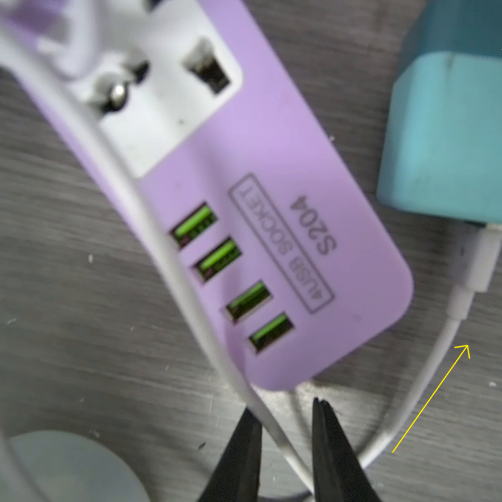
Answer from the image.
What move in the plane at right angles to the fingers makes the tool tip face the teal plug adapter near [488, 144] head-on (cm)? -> Right by 4.4cm, up by 8.0cm
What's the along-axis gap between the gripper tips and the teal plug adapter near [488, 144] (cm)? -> 0.5cm
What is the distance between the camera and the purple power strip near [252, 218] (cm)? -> 6.6cm
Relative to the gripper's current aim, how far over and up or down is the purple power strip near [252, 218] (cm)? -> Left by 1.0cm, up by 6.5cm
